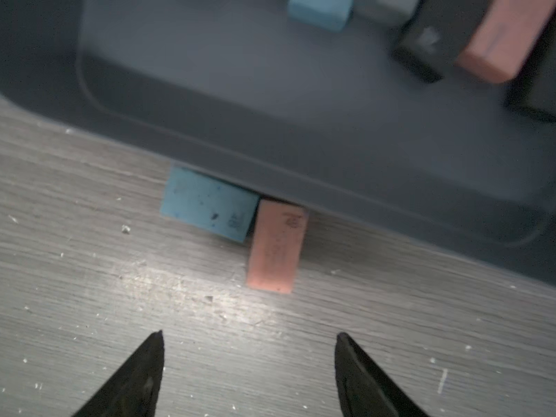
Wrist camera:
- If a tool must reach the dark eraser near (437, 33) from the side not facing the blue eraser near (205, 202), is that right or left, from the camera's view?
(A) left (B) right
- B
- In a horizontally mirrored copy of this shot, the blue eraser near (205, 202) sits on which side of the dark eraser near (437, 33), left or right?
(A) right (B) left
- A
